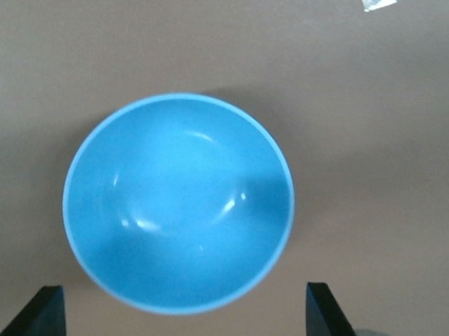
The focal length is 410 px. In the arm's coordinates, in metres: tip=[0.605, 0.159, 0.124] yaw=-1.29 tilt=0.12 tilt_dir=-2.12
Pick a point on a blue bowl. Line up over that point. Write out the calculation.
Blue bowl: at (178, 202)
Going straight down, the gripper lands at: (183, 197)
Offset right in the image ≈ -0.003 m
Offset up in the image ≈ -0.004 m
Image right, in the arm's axes = (cos(yaw), sin(yaw)) = (cos(-1.29), sin(-1.29)) = (0.277, -0.961)
Image up, in the arm's axes = (-sin(yaw), cos(yaw)) = (0.961, 0.277)
Move = offset right × image right + offset up × image up = -0.003 × (0.277, -0.961) + (-0.004) × (0.961, 0.277) = (-0.005, 0.002) m
Goal = tip + move = (0.605, 0.159) + (-0.005, 0.002) = (0.600, 0.161) m
Distance to move = √((-0.005)² + 0.002²) = 0.005 m
Already lined up (within 0.02 m)? 0.005 < 0.02, so yes
